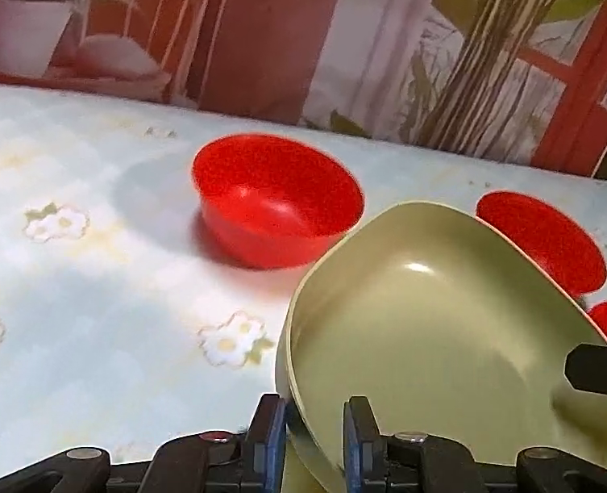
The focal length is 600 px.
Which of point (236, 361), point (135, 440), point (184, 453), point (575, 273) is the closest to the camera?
point (184, 453)

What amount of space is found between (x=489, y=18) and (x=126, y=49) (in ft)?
1.25

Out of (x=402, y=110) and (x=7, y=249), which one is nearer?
(x=7, y=249)

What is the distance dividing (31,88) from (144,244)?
0.811 feet

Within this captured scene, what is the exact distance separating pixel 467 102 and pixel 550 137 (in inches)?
4.79

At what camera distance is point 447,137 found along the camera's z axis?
26.94 inches

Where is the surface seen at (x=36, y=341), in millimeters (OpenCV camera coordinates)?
(-149, 52, 312)

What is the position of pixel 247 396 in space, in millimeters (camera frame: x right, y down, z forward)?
(-31, 82, 325)

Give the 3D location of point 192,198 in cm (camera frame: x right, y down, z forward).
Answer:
(-8.3, -3.6, 44.5)

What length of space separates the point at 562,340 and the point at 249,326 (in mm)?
194

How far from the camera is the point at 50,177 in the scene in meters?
0.42

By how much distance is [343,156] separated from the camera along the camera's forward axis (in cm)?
55.3

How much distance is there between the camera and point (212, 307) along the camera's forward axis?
368 millimetres

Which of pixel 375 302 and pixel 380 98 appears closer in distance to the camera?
pixel 375 302

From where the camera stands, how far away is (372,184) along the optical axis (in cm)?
52.8

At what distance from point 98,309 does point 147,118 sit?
230mm

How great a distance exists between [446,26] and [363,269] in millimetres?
465

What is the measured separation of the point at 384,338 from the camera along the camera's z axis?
208 millimetres

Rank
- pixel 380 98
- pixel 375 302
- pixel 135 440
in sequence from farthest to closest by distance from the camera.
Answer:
pixel 380 98 → pixel 135 440 → pixel 375 302

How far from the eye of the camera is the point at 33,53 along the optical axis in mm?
556

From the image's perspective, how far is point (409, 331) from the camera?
216 millimetres

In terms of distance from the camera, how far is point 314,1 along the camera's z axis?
1.868 feet
